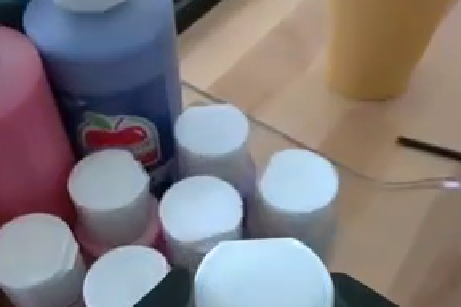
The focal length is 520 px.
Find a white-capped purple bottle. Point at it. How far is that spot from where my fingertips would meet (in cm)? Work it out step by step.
Where the fingertips would meet: pixel (259, 295), depth ~ 11.0 cm
White-capped purple bottle: pixel (101, 13), depth ~ 16.0 cm
Ahead = object depth - fingertip depth = 16.0 - 11.0 = 5.0 cm
Right of the fingertips ~ -4.4 cm
Down from the fingertips ~ -7.8 cm
Distance = sqrt(ahead**2 + right**2 + down**2) = sqrt(5.0**2 + (-4.4)**2 + (-7.8)**2) = 10.3 cm
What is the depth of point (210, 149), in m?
0.184
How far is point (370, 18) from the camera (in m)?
0.295
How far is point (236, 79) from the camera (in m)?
0.357
